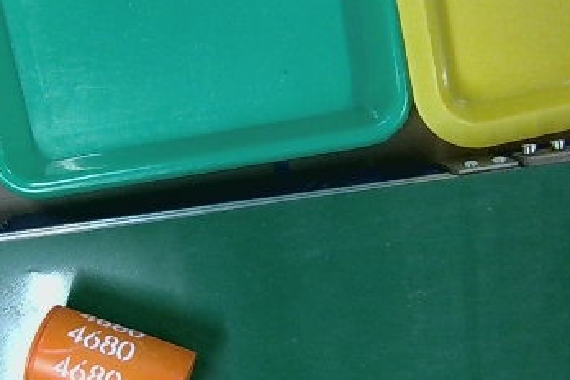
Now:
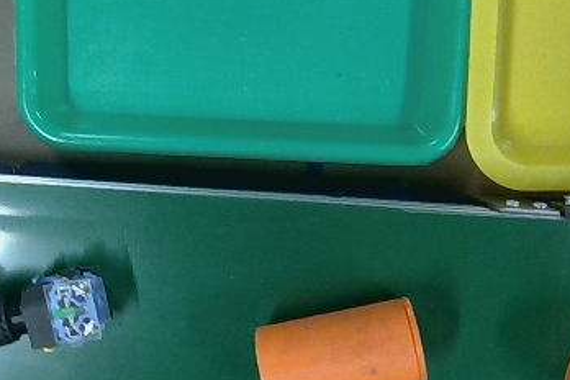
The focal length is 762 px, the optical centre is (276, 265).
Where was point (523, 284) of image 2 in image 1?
[500, 240]
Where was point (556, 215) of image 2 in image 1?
[515, 166]
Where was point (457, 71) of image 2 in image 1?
[397, 44]
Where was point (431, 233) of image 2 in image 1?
[398, 209]
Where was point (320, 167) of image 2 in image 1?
[287, 164]
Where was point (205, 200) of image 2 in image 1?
[174, 222]
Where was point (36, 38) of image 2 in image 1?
out of view
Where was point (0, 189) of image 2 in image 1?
out of view
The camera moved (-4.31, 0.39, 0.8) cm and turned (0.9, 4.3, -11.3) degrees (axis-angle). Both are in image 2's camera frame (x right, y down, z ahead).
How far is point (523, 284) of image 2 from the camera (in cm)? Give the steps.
Match in image 1: (500, 240)
Lens distortion: small
Corrected for the turn = (500, 240) rotated by (-0.9, -4.3, 11.3) degrees = (439, 290)
Disparity in x = 439 - 523 = -84 px
Pixels from centre = 439 - 276 = 163 px
Depth = (focal length × move right - pixels from centre × move ahead) / disparity = (762 × (-4.31) - 163 × 0.8) / (-84) = (-3284.22 - 130.4) / (-84) = -3414.62 / (-84) = 40.7 cm
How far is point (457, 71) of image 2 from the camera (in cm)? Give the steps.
Match in image 1: (397, 44)
Lens distortion: small
Corrected for the turn = (397, 44) rotated by (-0.9, -4.3, 11.3) degrees = (378, 81)
Disparity in x = 378 - 457 = -79 px
Pixels from centre = 378 - 276 = 102 px
Depth = (focal length × move right - pixels from centre × move ahead) / disparity = (762 × (-4.31) - 102 × 0.8) / (-79) = (-3284.22 - 81.6) / (-79) = -3365.82 / (-79) = 42.6 cm
